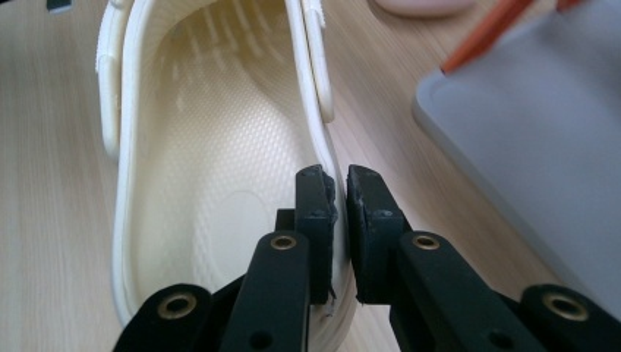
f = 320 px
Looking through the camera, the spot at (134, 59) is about four inches away.
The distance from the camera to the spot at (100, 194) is eight inches.
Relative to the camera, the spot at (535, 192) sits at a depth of seven inches.
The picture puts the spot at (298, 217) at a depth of three inches.
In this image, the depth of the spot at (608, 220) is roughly seven inches.
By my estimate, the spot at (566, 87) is eight inches from the camera.
